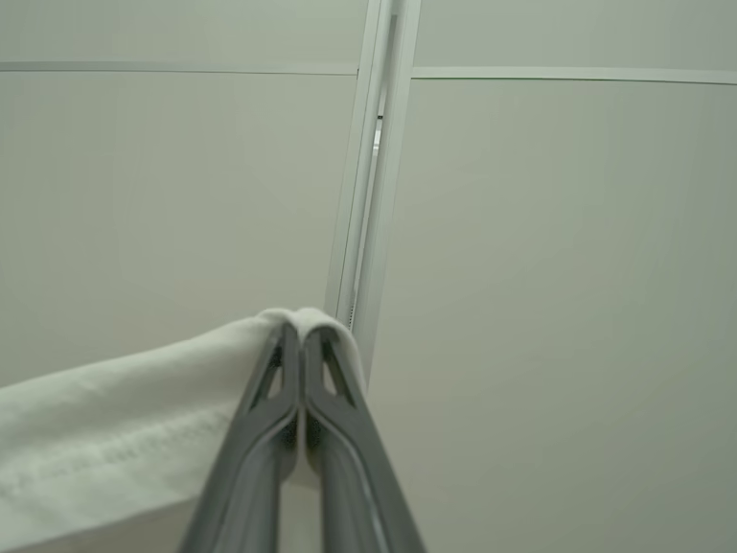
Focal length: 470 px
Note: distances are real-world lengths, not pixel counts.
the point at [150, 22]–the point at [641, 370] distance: 0.88 meters
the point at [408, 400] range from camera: 0.62 meters
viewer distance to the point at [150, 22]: 0.76 meters
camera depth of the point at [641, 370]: 0.60 meters
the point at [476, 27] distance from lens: 0.70 meters
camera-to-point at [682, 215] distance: 0.63 meters
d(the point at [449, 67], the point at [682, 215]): 0.35 meters
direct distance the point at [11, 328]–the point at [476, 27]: 0.84 meters
